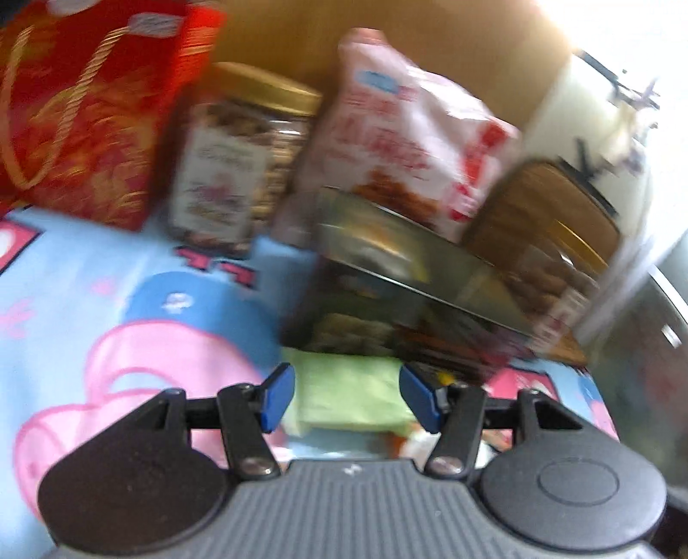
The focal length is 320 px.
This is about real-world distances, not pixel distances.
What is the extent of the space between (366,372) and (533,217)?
0.37 metres

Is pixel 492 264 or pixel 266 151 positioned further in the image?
pixel 492 264

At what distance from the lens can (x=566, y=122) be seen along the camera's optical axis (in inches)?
13.03

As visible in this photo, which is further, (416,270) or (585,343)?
(585,343)

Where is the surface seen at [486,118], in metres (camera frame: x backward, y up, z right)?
(-0.307, 0.205, 0.157)

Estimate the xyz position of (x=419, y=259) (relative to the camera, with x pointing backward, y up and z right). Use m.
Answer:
(-0.245, 0.028, 0.052)

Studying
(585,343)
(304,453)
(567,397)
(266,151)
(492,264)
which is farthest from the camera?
(585,343)

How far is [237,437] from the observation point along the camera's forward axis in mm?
68

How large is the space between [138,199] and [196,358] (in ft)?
0.48

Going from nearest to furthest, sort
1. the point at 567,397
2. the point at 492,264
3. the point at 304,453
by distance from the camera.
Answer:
the point at 304,453
the point at 567,397
the point at 492,264

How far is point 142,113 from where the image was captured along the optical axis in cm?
16.7

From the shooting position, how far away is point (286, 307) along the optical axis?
0.26 m

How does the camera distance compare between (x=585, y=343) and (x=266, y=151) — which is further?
(x=585, y=343)

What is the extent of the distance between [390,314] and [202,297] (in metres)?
0.14

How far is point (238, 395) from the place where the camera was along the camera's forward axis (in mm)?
95

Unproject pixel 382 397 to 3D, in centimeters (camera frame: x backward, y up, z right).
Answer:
(-19.5, -6.5, 2.0)

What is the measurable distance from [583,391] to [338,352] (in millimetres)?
459

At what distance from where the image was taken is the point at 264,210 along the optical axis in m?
0.26

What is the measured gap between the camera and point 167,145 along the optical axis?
8.50 inches

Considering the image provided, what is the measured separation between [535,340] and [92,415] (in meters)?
0.44

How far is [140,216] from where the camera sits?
8.87 inches

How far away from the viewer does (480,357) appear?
245 mm

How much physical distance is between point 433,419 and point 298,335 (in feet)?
0.43
